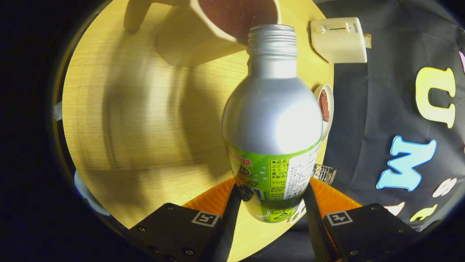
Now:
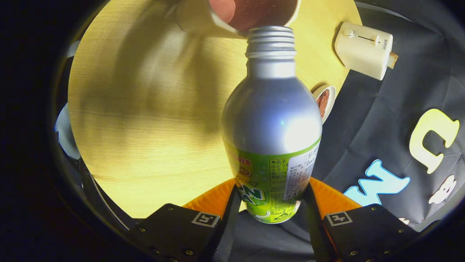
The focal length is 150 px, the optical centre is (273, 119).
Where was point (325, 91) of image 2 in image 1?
[322, 92]
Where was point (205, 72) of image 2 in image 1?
[207, 103]
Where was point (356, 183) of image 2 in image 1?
[387, 166]
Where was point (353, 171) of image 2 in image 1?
[378, 156]
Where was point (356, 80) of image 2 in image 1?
[344, 71]
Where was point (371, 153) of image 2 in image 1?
[388, 133]
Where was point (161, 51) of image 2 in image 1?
[153, 91]
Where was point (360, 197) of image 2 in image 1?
[396, 177]
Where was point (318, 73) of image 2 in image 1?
[309, 77]
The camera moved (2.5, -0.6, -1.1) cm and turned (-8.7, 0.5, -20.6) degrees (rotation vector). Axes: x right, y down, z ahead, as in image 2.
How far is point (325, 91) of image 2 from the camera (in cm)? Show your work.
In image 1: (322, 92)
Lens distortion: too large to triangulate
Depth by eye ≈ 47.7 cm
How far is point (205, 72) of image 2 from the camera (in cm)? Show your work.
In image 1: (207, 103)
Lens distortion: too large to triangulate
Depth by eye ≈ 19.0 cm
